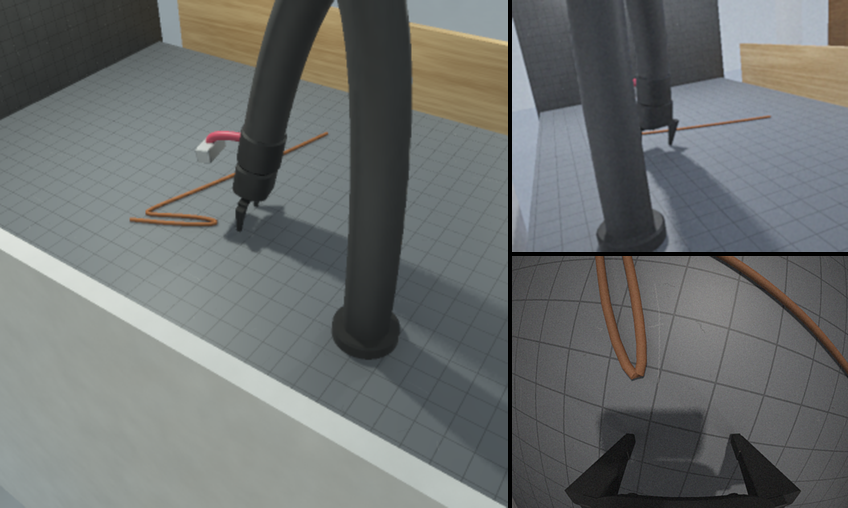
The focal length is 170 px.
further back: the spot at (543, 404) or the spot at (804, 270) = The spot at (543, 404).
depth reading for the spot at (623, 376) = 113mm.
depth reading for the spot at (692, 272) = 101mm.
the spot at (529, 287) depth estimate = 103mm.
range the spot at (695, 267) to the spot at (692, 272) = 5mm.
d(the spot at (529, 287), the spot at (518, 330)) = 42mm.
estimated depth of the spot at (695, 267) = 100mm.
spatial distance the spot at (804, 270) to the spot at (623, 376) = 163mm.
